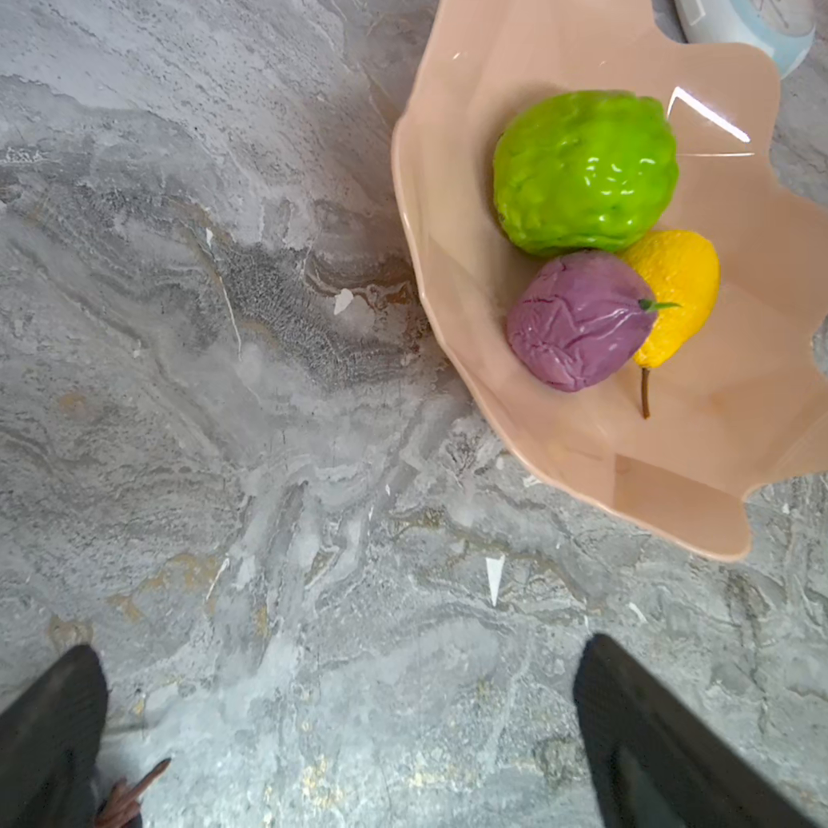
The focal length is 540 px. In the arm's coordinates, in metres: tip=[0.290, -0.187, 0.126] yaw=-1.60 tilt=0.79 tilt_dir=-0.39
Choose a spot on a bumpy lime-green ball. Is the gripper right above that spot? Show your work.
Bumpy lime-green ball: at (587, 170)
Going straight down, the gripper lands at: (226, 592)
Error right in the picture: about 0.124 m
Error up in the picture: about 0.150 m
Picture right, in the arm's axes = (cos(yaw), sin(yaw)) = (cos(-1.60), sin(-1.60)) = (-0.029, -1.000)
Picture up, in the arm's axes = (-sin(yaw), cos(yaw)) = (1.000, -0.029)
Move = error right * picture right + error up * picture up = 0.124 * (-0.029, -1.000) + 0.150 * (1.000, -0.029) = (0.146, -0.128) m
New position = tip + move = (0.290, -0.187) + (0.146, -0.128) = (0.436, -0.315) m
Distance to move = sqrt(0.146^2 + (-0.128)^2) = 0.194 m
Lined up (within 0.02 m)? 0.194 >= 0.02, so no
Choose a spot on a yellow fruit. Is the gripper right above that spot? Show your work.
Yellow fruit: at (671, 260)
Going straight down, the gripper lands at: (226, 592)
Error right in the picture: about 0.183 m
Error up in the picture: about 0.129 m
Picture right, in the arm's axes = (cos(yaw), sin(yaw)) = (cos(-1.60), sin(-1.60)) = (-0.029, -1.000)
Picture up, in the arm's axes = (-sin(yaw), cos(yaw)) = (1.000, -0.029)
Move = error right * picture right + error up * picture up = 0.183 * (-0.029, -1.000) + 0.129 * (1.000, -0.029) = (0.124, -0.187) m
New position = tip + move = (0.290, -0.187) + (0.124, -0.187) = (0.414, -0.374) m
Distance to move = sqrt(0.124^2 + (-0.187)^2) = 0.224 m
Lined up (within 0.02 m)? 0.224 >= 0.02, so no
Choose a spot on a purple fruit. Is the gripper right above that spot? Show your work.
Purple fruit: at (581, 316)
Going straight down, the gripper lands at: (226, 592)
Error right in the picture: about 0.128 m
Error up in the picture: about 0.098 m
Picture right, in the arm's axes = (cos(yaw), sin(yaw)) = (cos(-1.60), sin(-1.60)) = (-0.029, -1.000)
Picture up, in the arm's axes = (-sin(yaw), cos(yaw)) = (1.000, -0.029)
Move = error right * picture right + error up * picture up = 0.128 * (-0.029, -1.000) + 0.098 * (1.000, -0.029) = (0.094, -0.131) m
New position = tip + move = (0.290, -0.187) + (0.094, -0.131) = (0.384, -0.318) m
Distance to move = sqrt(0.094^2 + (-0.131)^2) = 0.161 m
Lined up (within 0.02 m)? 0.161 >= 0.02, so no
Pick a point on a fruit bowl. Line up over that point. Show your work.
Fruit bowl: at (751, 423)
Going straight down, the gripper lands at: (226, 592)
Error right in the picture: about 0.233 m
Error up in the picture: about 0.064 m
Picture right, in the arm's axes = (cos(yaw), sin(yaw)) = (cos(-1.60), sin(-1.60)) = (-0.029, -1.000)
Picture up, in the arm's axes = (-sin(yaw), cos(yaw)) = (1.000, -0.029)
Move = error right * picture right + error up * picture up = 0.233 * (-0.029, -1.000) + 0.064 * (1.000, -0.029) = (0.057, -0.235) m
New position = tip + move = (0.290, -0.187) + (0.057, -0.235) = (0.347, -0.422) m
Distance to move = sqrt(0.057^2 + (-0.235)^2) = 0.242 m
Lined up before moving (within 0.02 m)? 0.242 >= 0.02, so no
